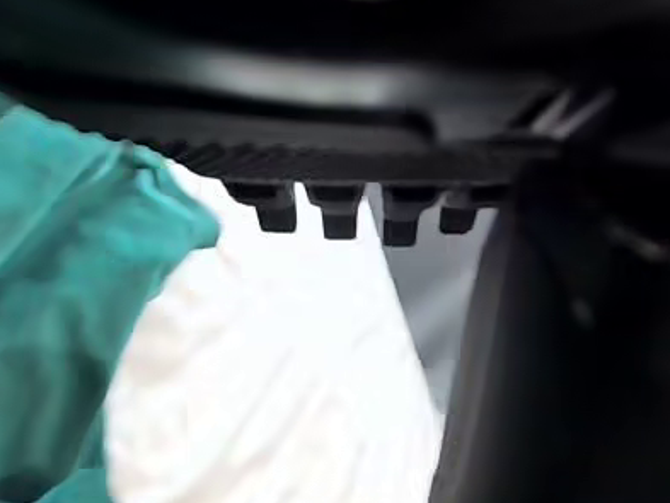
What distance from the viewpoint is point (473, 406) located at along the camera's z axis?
65 mm

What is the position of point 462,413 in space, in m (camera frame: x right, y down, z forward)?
(0.018, 0.023, 0.069)

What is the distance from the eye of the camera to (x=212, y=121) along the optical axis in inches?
2.21

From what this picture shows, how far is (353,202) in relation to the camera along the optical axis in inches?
4.32

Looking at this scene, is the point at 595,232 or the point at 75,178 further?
the point at 75,178

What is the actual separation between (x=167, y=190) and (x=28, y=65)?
0.253 metres

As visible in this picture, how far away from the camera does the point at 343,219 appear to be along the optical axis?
122 millimetres

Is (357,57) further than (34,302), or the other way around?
(34,302)

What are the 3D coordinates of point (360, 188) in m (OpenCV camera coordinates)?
(0.005, -0.012, 0.101)

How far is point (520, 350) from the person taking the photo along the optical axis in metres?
0.056

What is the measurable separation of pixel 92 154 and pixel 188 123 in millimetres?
220

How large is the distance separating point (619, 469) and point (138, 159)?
284 millimetres

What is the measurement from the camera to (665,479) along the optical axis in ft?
0.151

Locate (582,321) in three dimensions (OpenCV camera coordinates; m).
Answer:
(0.025, 0.007, 0.050)

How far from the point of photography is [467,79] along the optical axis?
4.8cm

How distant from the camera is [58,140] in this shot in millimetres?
233

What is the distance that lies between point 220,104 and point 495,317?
40mm

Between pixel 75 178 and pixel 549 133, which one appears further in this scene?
pixel 75 178

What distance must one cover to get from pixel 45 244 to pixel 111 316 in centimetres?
4.0

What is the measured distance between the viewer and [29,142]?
22.1cm

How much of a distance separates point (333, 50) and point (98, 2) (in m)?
0.021
